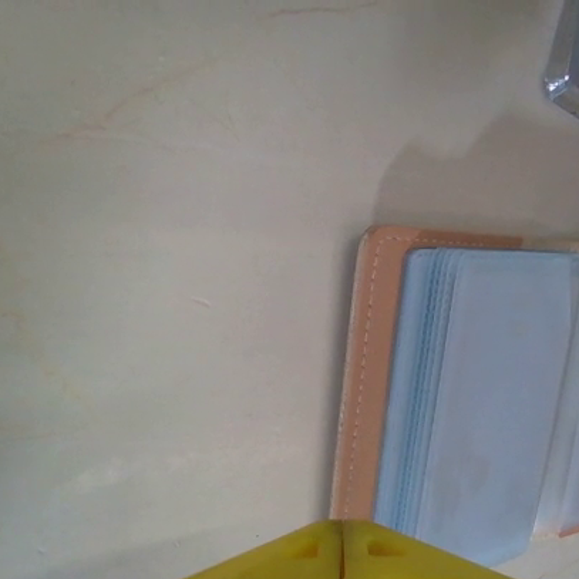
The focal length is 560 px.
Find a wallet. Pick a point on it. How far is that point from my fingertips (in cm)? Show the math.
Where the fingertips would meet: at (342, 548), depth ~ 9.4 cm
Wallet: at (518, 366), depth ~ 15.3 cm
Forward = object depth - fingertip depth = 15.3 - 9.4 = 5.9 cm
Right of the fingertips ~ 4.9 cm
Down from the fingertips ~ -2.8 cm
Total distance = sqrt(forward**2 + right**2 + down**2) = sqrt(5.9**2 + 4.9**2 + (-2.8)**2) = 8.2 cm
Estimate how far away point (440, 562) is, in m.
0.075
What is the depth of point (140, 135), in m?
0.097
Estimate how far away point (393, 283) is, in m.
0.133
